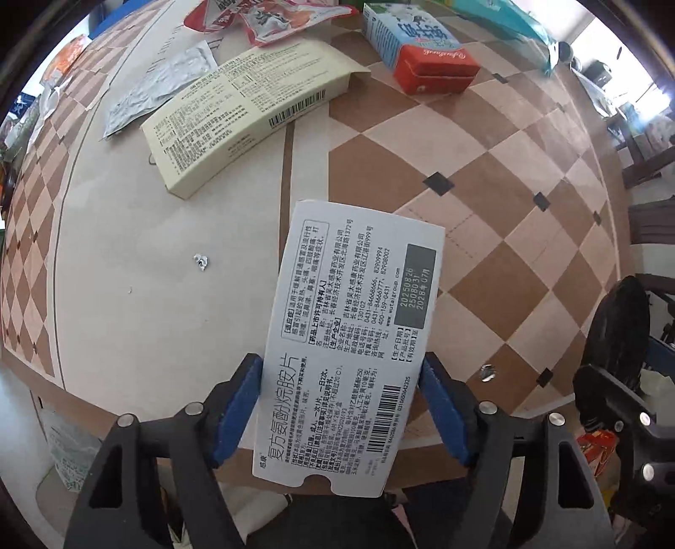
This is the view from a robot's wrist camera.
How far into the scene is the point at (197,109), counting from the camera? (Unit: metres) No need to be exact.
0.14 m

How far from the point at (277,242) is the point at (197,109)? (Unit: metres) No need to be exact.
0.13 m

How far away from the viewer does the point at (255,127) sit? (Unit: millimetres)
144 mm

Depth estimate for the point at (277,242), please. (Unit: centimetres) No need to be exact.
15 cm

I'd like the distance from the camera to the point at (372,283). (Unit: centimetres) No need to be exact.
13 cm

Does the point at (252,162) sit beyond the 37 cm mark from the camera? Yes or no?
no

